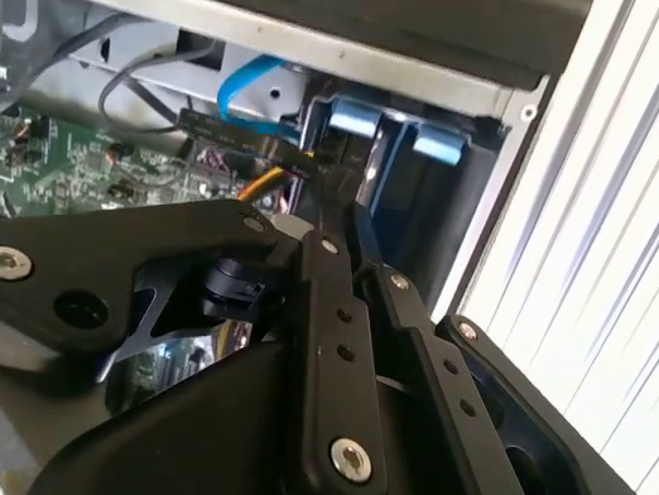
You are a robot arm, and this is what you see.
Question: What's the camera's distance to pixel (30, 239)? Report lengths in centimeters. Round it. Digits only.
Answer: 7

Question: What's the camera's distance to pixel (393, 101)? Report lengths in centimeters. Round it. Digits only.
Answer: 17

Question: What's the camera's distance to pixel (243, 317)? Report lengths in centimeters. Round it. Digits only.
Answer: 11

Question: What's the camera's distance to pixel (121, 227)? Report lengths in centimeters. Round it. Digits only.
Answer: 9

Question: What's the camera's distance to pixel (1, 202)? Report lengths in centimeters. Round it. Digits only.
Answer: 38

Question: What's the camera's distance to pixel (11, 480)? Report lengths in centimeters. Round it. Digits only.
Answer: 6

